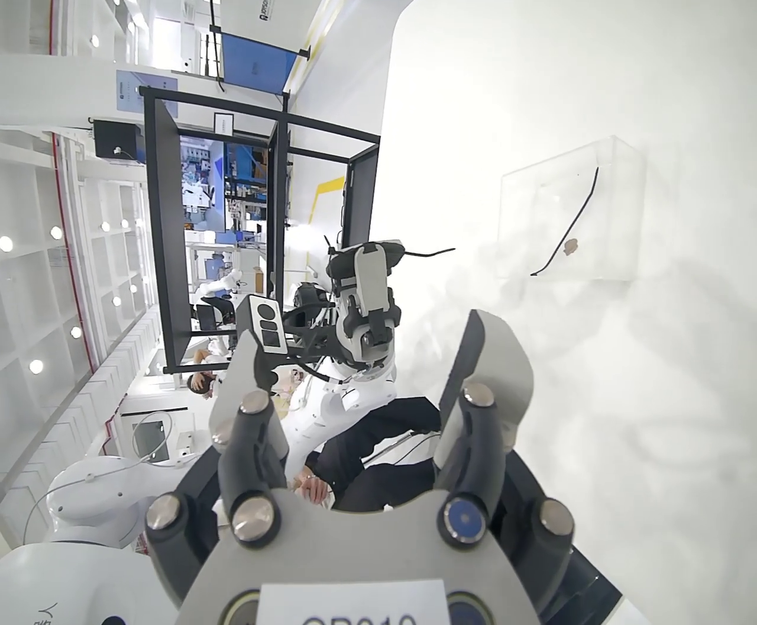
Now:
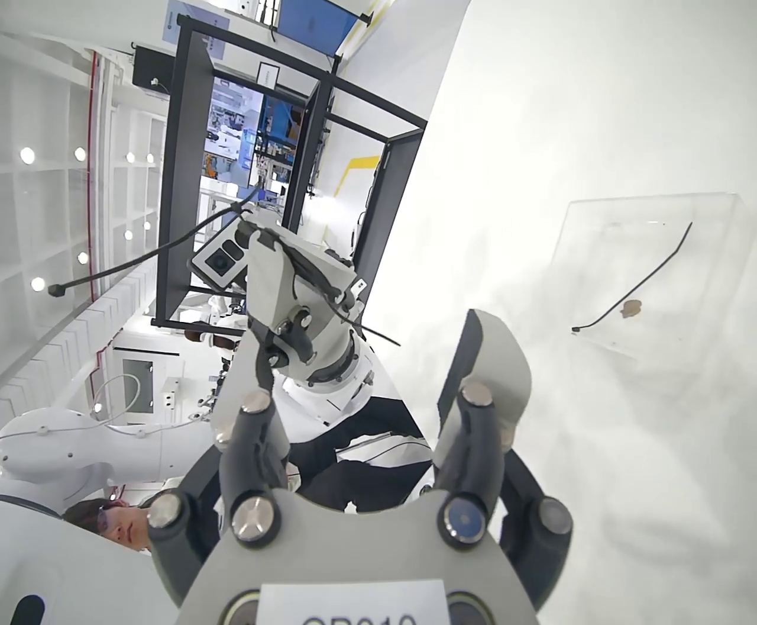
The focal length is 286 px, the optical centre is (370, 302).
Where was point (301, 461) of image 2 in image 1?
[331, 475]
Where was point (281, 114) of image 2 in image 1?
[243, 157]
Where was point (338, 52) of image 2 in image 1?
[285, 89]
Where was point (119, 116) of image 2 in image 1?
[87, 189]
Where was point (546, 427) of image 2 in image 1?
[531, 363]
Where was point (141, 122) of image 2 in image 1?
[110, 191]
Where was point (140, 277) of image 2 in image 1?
[135, 339]
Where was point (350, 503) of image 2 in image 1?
[386, 506]
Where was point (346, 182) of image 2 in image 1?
[318, 207]
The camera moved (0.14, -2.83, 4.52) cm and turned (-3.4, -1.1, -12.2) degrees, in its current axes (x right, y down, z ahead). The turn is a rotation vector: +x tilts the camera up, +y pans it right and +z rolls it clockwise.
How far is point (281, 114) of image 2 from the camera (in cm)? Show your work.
Same point in image 1: (243, 157)
Lens distortion: small
Without the rotation = (243, 157) rotated by (3.4, 1.1, 12.2) degrees = (281, 112)
Parallax in y = 112 − 114 = -2 px, too small to triangulate
Depth ≈ 290.0 cm
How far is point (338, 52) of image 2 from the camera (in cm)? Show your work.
Same point in image 1: (285, 89)
Lens distortion: too large to triangulate
Depth ≈ 295.4 cm
